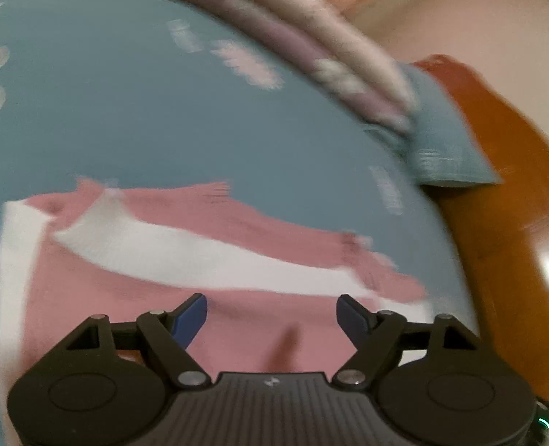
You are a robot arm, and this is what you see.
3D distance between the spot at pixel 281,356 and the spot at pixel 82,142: 19.8cm.
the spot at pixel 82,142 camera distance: 14.4cm.
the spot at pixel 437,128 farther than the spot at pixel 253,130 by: 48.7cm.
